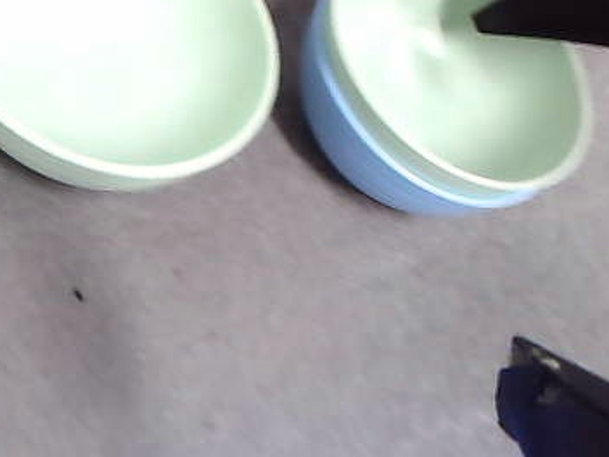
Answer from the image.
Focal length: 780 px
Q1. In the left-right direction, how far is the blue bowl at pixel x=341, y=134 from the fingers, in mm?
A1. right: 44

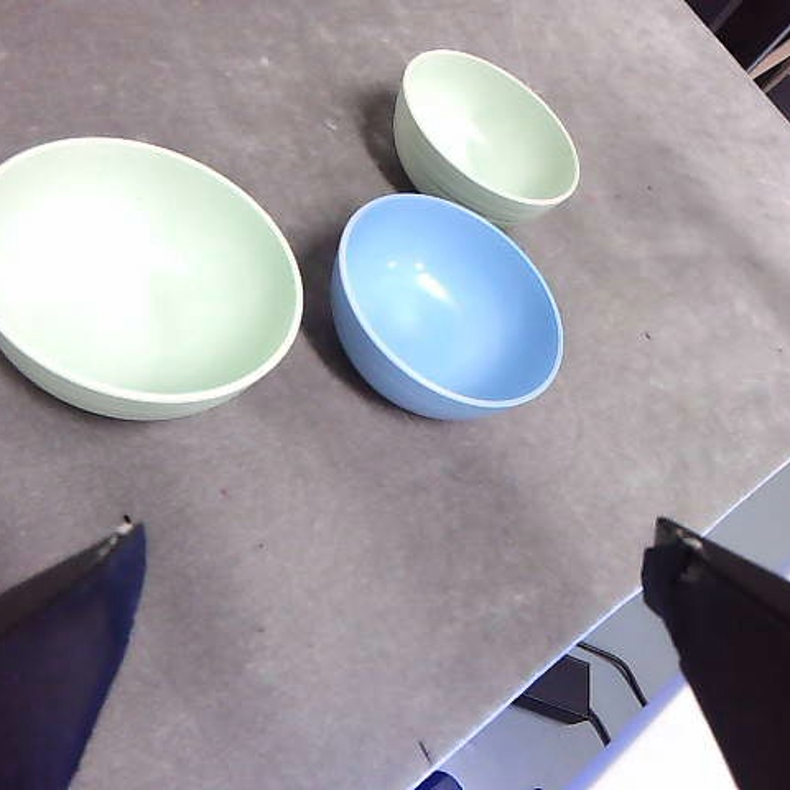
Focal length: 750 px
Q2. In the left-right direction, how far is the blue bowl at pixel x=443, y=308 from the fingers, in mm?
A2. right: 27

